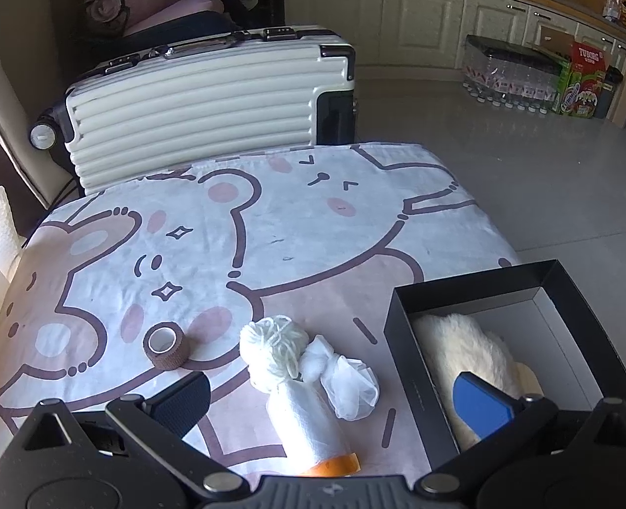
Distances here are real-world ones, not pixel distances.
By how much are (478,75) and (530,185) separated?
2.112 ft

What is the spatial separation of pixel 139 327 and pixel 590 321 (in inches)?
18.97

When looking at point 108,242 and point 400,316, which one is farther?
point 108,242

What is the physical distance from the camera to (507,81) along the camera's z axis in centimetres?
118.5

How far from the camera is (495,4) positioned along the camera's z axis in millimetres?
1162

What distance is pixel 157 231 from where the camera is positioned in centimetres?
48.3

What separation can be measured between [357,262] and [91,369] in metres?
0.331

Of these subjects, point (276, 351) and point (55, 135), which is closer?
point (276, 351)

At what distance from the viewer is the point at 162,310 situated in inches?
15.25

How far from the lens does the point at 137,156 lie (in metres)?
0.549

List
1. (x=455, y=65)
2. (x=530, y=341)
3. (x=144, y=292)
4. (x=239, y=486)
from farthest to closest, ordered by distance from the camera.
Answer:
(x=455, y=65), (x=144, y=292), (x=530, y=341), (x=239, y=486)

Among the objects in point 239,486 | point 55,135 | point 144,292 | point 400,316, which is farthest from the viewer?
point 55,135

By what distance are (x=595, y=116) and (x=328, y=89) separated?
5.438 feet

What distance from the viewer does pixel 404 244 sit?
45.0cm

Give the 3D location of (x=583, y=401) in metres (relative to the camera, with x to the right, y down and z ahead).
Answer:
(0.285, 0.149, 0.285)

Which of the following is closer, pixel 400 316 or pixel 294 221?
pixel 400 316

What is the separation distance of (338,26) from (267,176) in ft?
3.310

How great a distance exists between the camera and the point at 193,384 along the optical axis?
0.389 feet

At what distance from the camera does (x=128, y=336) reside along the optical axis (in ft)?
1.192

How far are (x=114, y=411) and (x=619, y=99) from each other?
2.198 m

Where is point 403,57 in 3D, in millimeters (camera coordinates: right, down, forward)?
(361, -826, 1331)

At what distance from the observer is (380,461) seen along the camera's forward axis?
26.9cm

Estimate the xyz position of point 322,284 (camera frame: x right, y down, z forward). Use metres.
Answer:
(0.011, 0.033, 0.407)
